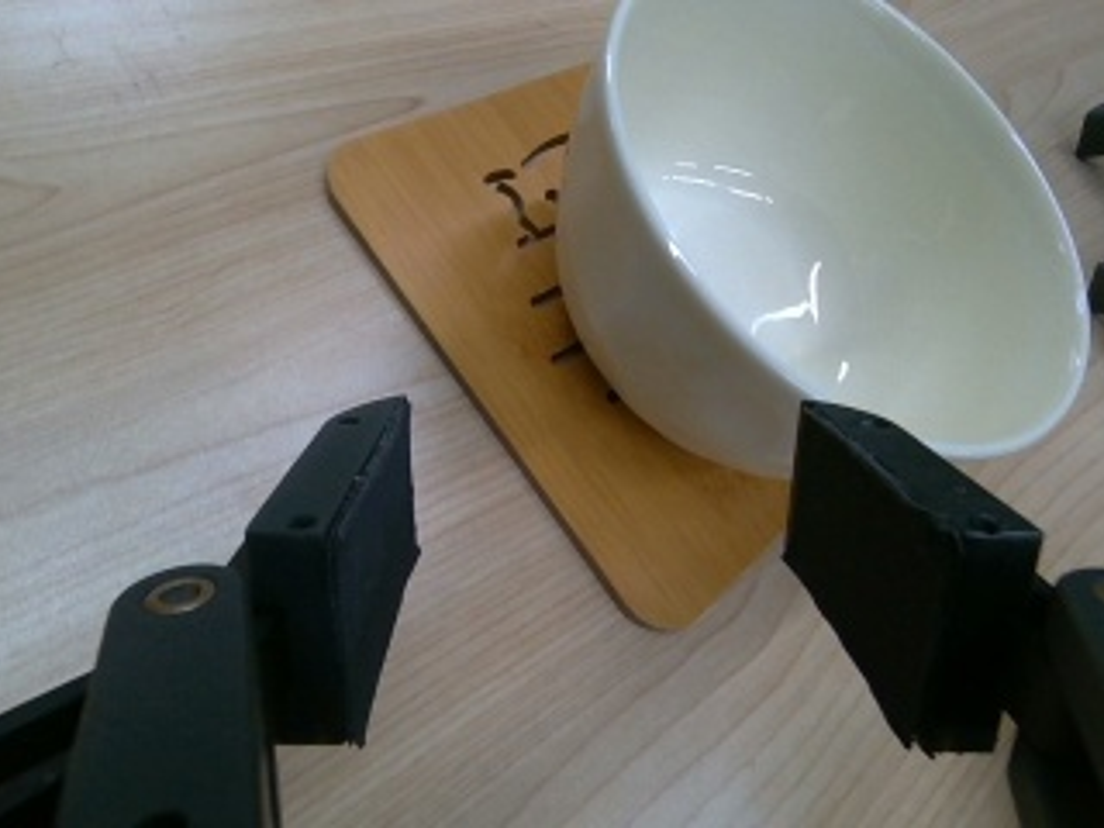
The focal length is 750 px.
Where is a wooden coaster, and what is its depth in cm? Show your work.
Pixel: (443, 184)
Edge pixels: (448, 110), (694, 620)
Size in pixels = √((694 − 448)² + (620 − 110)²) = 566 px
True size ≈ 14.4 cm
Distance = focal length × true size ÷ size in pixels = 750 × 14.4 ÷ 566 = 19.1 cm
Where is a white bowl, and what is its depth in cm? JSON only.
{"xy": [819, 253], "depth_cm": 20.6}
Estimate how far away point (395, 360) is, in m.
0.169
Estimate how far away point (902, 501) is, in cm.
7.6
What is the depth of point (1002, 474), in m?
0.240
